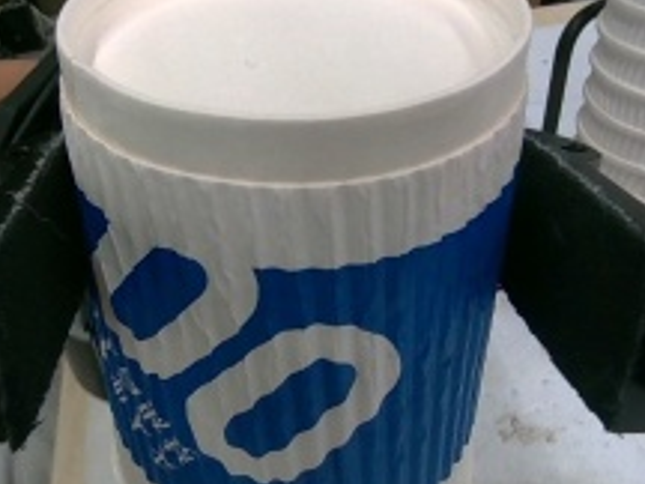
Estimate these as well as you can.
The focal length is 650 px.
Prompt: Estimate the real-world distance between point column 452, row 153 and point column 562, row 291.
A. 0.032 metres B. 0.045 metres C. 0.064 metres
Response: A

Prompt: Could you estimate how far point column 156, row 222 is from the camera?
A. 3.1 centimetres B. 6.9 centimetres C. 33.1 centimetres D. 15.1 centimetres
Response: B

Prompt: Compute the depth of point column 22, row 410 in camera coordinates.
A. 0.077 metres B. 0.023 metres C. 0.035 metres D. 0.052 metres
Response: A

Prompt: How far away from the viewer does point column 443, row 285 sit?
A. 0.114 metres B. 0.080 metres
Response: B

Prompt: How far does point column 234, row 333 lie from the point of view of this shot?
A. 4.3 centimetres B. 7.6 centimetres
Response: B

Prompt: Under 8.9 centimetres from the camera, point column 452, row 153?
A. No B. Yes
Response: B

